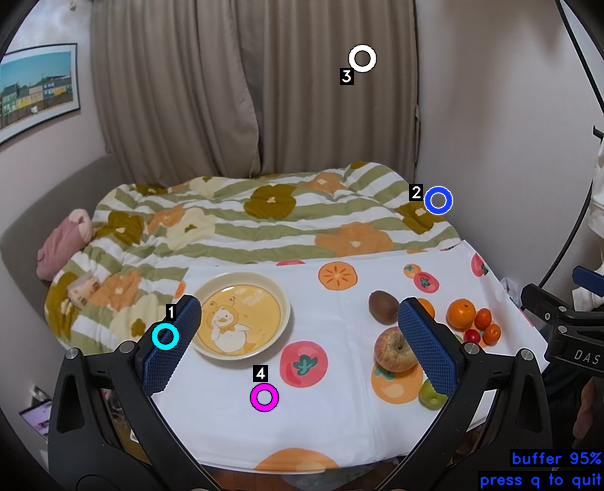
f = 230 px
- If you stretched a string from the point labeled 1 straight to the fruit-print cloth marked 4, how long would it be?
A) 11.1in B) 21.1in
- A
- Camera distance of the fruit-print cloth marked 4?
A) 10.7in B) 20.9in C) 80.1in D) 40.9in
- A
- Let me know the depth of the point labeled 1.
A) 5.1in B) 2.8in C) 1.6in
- B
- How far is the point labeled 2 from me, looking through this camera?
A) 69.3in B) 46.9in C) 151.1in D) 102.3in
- B
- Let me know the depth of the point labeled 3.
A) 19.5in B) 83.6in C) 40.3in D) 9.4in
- C
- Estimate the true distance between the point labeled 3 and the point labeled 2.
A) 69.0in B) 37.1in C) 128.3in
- B
